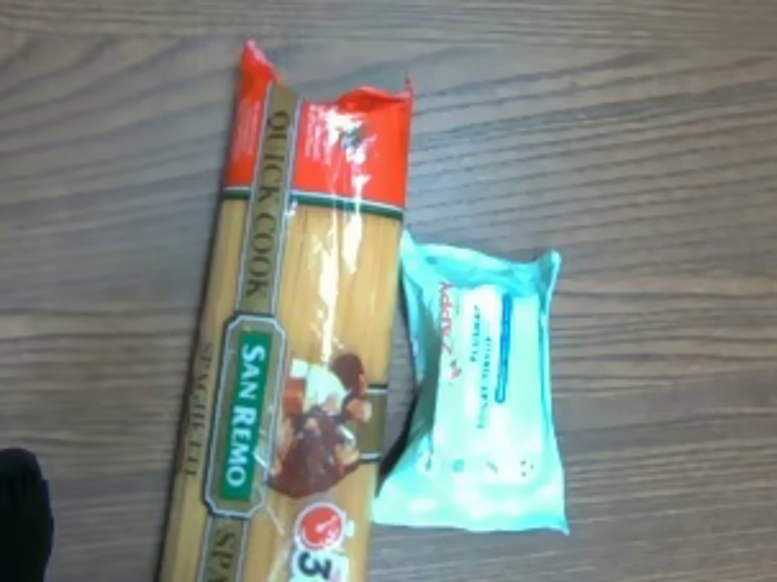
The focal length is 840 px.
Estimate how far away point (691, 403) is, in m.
0.423
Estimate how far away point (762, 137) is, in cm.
45.8
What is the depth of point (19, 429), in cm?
34.5
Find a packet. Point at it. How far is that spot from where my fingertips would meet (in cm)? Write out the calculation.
Where the fingertips would meet: at (464, 499), depth: about 9.5 cm
Packet: at (478, 480), depth: about 36.0 cm
Ahead = object depth - fingertip depth = 36.0 - 9.5 = 26.5 cm
Right of the fingertips: about 0.3 cm
Down from the fingertips: about 8.6 cm
Total distance = sqrt(ahead^2 + right^2 + down^2) = sqrt(26.5^2 + 0.3^2 + 8.6^2) = 27.9 cm
